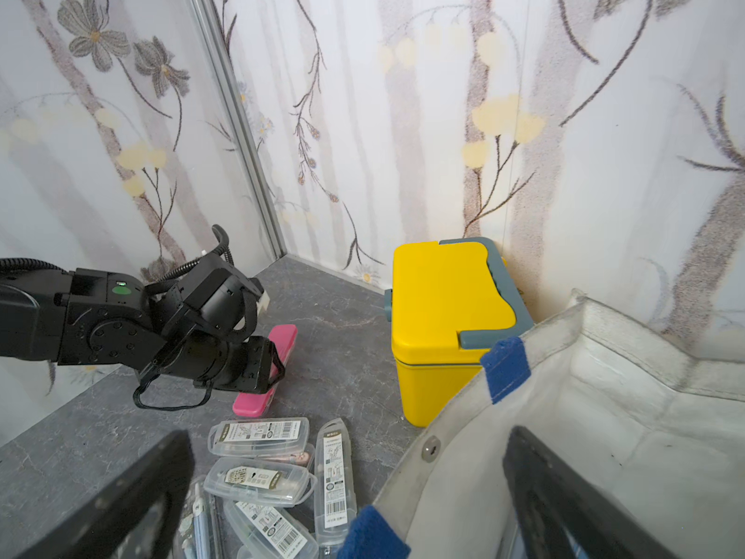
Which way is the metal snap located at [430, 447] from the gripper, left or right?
Right.
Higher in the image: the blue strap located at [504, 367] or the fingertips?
The blue strap located at [504, 367].
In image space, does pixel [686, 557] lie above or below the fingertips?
Below.
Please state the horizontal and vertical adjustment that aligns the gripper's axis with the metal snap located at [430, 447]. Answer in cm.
5.2 centimeters to the right / 8.6 centimeters down.
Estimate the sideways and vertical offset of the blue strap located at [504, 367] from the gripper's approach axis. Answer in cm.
11.0 centimeters to the right / 6.3 centimeters down.
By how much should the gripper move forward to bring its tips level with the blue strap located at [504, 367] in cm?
10.4 centimeters forward.
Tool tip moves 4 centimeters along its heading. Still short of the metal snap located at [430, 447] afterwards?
Yes.
